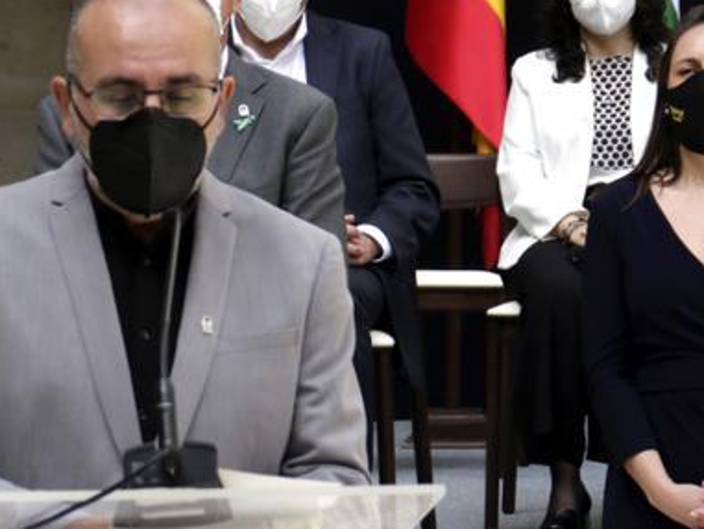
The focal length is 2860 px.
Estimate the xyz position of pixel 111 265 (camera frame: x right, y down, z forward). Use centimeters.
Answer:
(-26, 0, 312)

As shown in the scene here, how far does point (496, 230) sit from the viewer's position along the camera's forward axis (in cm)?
811

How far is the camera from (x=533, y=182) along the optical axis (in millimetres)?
6834

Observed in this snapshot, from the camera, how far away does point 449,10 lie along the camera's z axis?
8330mm

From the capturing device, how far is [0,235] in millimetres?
3096

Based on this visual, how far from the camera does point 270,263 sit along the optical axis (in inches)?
123

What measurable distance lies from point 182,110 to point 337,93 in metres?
3.51

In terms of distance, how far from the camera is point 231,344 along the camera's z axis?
3077mm

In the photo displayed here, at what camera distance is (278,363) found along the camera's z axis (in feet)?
10.2

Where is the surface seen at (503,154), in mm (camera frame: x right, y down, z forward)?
(365, -266, 6931)

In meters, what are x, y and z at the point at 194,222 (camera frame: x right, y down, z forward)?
(-0.17, -0.05, 3.11)

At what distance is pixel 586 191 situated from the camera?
22.4 feet

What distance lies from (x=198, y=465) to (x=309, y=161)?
299 centimetres

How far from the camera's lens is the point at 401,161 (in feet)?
21.2
